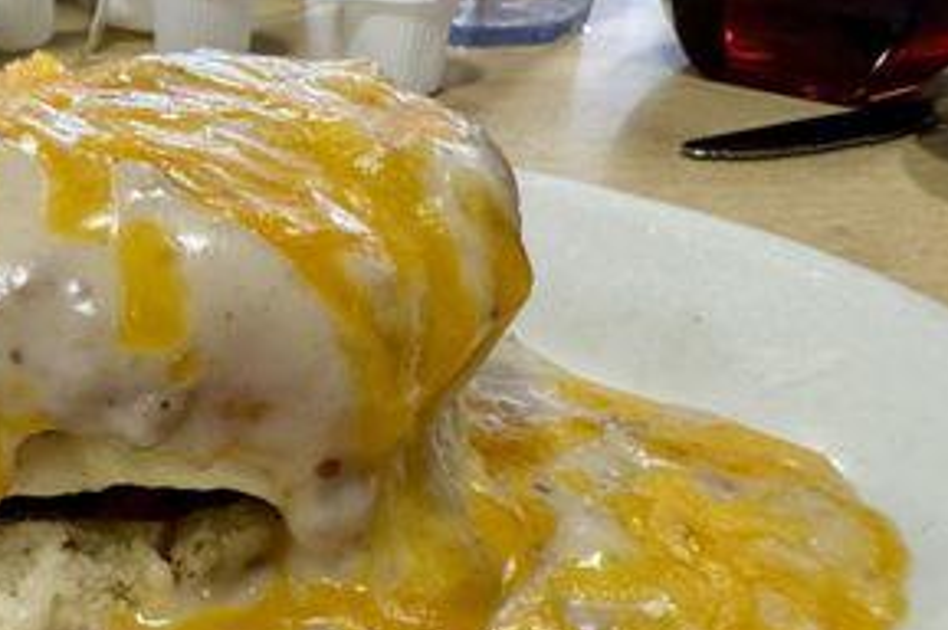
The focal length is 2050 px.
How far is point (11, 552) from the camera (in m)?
0.354
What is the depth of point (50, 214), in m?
0.325
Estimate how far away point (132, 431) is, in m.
0.334
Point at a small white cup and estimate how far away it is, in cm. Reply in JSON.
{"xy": [388, 31], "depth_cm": 53.0}
